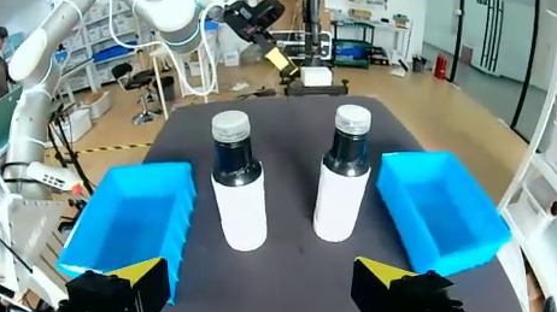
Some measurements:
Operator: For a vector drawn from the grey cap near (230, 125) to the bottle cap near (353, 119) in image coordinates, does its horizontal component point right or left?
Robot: Right.
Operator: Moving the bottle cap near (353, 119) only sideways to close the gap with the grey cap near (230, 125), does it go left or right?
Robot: Left.
